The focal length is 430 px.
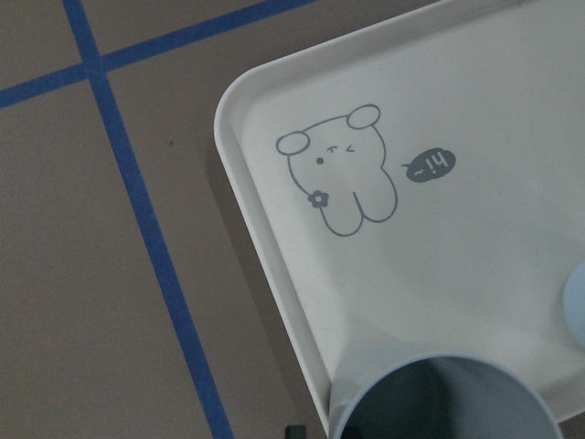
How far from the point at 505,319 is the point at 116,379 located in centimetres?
20.2

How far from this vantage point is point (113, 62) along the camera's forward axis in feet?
0.76

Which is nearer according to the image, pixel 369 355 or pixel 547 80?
pixel 369 355

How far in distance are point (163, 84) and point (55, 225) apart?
9.4 cm

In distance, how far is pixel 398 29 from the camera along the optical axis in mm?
231

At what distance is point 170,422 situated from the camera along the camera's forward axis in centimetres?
21.3

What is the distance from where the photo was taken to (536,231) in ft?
0.74

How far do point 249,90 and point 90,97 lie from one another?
8.7 cm

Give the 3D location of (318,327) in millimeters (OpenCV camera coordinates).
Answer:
(13, 54, 218)

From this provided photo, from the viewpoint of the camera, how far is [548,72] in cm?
23.8

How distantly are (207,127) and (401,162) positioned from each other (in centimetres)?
10.6

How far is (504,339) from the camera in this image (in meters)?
0.22

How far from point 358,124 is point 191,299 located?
0.13 m

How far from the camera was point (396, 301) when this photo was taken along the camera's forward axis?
0.22 metres

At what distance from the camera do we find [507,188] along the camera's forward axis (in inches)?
9.03

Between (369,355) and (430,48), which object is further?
(430,48)

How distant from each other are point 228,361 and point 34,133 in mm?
159

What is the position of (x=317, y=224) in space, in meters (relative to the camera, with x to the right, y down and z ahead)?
(0.013, 0.001, 0.224)

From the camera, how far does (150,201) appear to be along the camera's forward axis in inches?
8.85

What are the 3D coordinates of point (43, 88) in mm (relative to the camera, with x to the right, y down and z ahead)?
(-135, -73, 230)
